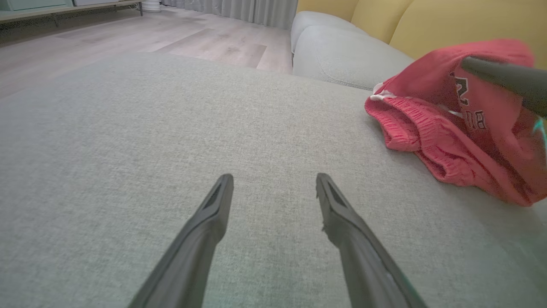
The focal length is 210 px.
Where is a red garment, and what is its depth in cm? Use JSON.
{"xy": [448, 128], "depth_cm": 19.4}
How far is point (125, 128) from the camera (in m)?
0.193
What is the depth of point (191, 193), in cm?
15.5
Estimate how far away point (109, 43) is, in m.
1.435
